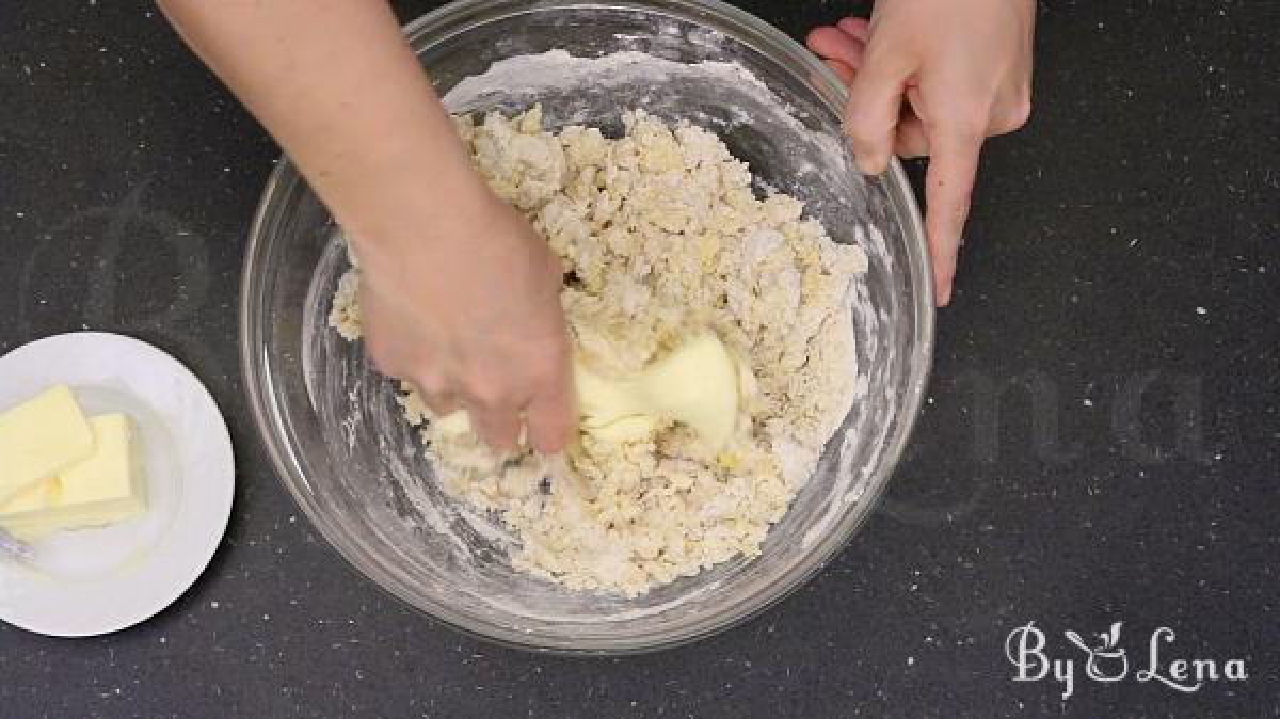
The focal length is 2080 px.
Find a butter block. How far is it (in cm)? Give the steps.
Pixel: (664, 395)
Edge pixels: (581, 408), (737, 385)
Size in pixels = √((737 − 581)² + (408 − 385)²) = 158 px
Real size ≈ 6.2 cm
Distance from the camera = focal length × real size ÷ size in pixels = 2080 × 6.2 ÷ 158 = 81.6 cm
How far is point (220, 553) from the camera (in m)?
0.895
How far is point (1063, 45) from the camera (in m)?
0.920
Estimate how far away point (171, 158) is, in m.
0.911
